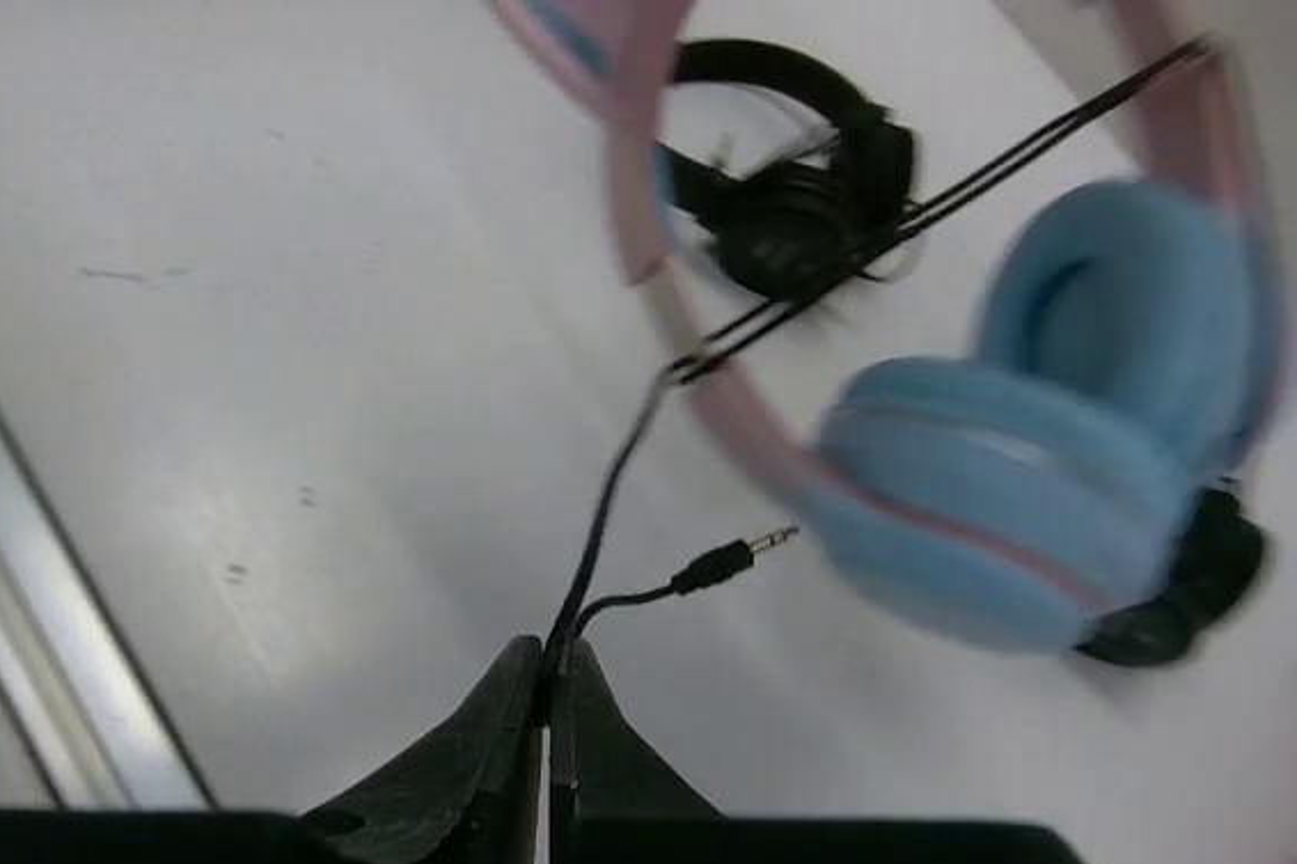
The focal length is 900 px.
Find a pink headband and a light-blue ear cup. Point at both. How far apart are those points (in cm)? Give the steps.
Pink headband: at (606, 46), depth ~ 20.2 cm
Light-blue ear cup: at (1004, 498), depth ~ 20.2 cm
Gap across the image ~ 13.6 cm
Depth gap = 20.2 - 20.2 = 0.0 cm
Straight-line distance = sqrt(gap across the image**2 + depth gap**2) = sqrt(13.6**2 + 0.0**2) = 13.6 cm
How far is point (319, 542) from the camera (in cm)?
35.6
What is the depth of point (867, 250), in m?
0.474
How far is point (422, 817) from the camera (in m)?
0.076
